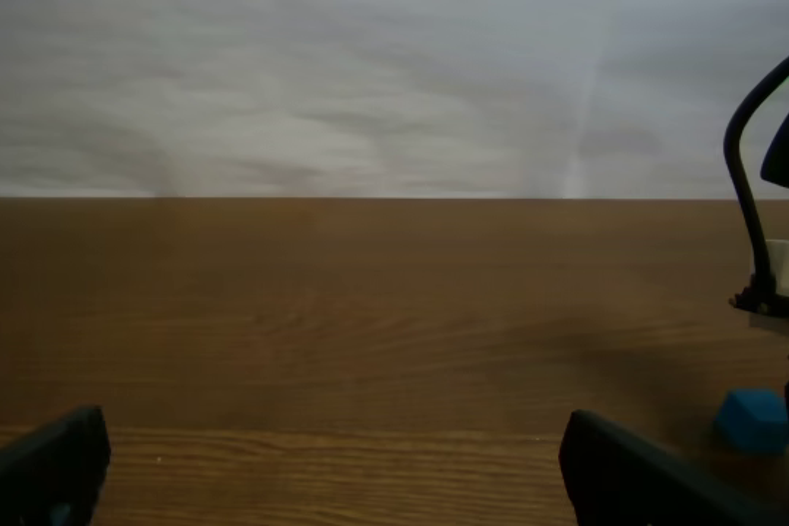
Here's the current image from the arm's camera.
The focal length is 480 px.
Input: Distance from the jaw tips to the small blue cube at [753, 424] along the approach axis (inches)?
Output: 6.0 inches
Input: Say whether the arm needs to shift left or right to align with the small blue cube at [753, 424].
Output: Right
